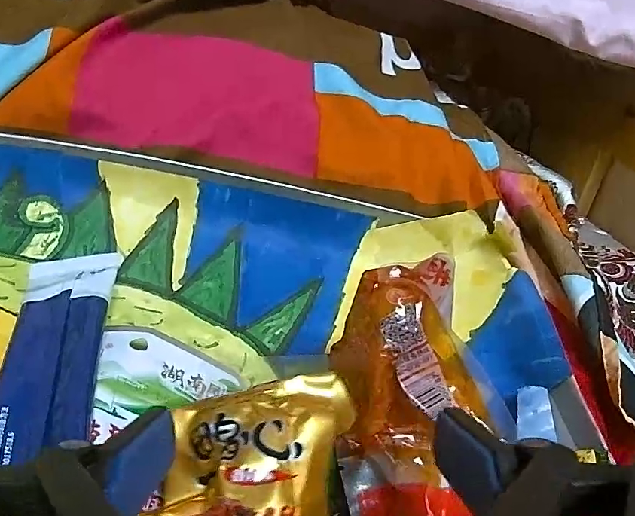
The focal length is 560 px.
The image puts pixel <196, 463> at a depth of 14.8 cm.
The direct distance between pixel <196, 463> and pixel <120, 270> works out to 12.6 cm.
Ranking pixel <347, 101> and pixel <120, 270> by depth, the farther comes out as pixel <347, 101>.
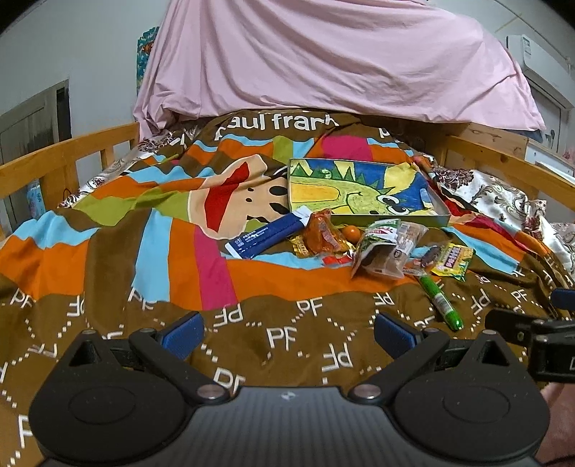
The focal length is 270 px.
The image puts pixel <87, 216> at a depth of 30.8 cm.
The direct distance between pixel <87, 216> and pixel <181, 123> works out to 69.1 cm.
Ranking pixel <181, 123> and pixel <470, 77> by depth, the farther comes out as pixel <181, 123>.
